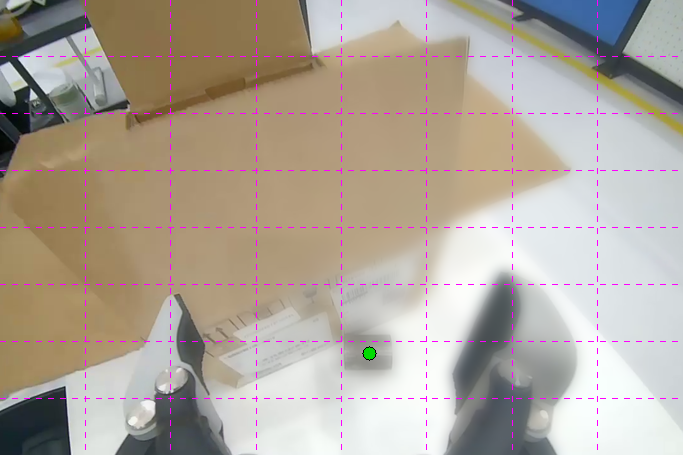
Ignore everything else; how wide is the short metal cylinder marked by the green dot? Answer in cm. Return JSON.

{"estimate_cm": 4.9}

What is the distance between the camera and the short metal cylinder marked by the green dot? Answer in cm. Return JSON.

{"estimate_cm": 31.0}

